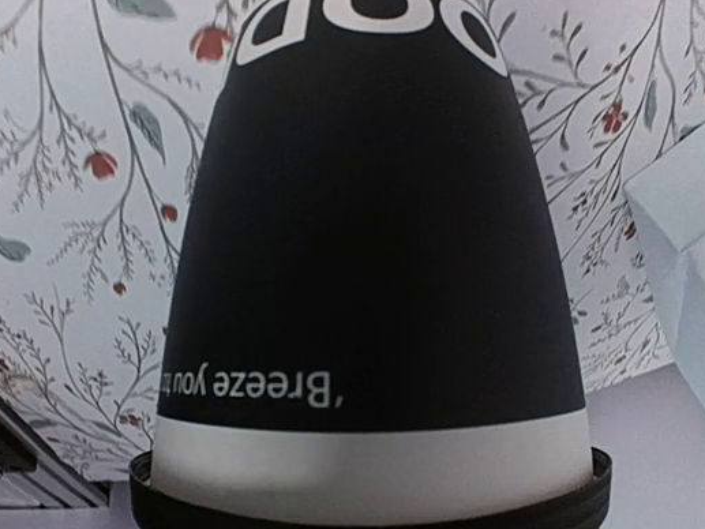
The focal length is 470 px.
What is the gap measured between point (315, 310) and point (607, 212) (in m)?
0.21

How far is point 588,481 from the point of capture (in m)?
0.07

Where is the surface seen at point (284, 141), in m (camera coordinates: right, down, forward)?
(-0.011, -0.020, 0.072)

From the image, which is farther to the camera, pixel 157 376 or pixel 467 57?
pixel 157 376

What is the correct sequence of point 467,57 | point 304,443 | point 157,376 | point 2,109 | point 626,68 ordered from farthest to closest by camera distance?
point 157,376, point 626,68, point 2,109, point 467,57, point 304,443

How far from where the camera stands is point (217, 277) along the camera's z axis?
0.07 metres

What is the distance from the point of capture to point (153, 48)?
4.68 inches

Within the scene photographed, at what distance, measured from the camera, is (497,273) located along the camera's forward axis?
0.07 metres

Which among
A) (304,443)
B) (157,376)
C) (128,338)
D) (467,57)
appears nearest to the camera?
(304,443)

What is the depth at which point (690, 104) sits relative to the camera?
177 mm

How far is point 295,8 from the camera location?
8.1 cm

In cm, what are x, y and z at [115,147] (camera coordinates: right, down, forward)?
(-7.9, -3.9, 13.8)

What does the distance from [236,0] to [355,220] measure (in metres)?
0.09

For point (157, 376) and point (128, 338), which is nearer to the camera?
point (128, 338)

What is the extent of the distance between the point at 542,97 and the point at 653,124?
0.240 ft

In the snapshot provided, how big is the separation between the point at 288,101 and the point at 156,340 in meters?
0.17

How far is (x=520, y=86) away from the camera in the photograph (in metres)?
0.16

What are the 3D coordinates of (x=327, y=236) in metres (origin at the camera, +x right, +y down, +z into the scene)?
(-0.003, -0.004, 0.065)

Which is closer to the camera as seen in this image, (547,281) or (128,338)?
(547,281)

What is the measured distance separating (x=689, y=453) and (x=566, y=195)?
18.23 inches

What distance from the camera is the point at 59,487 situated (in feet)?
1.03

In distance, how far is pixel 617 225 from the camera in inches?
9.12
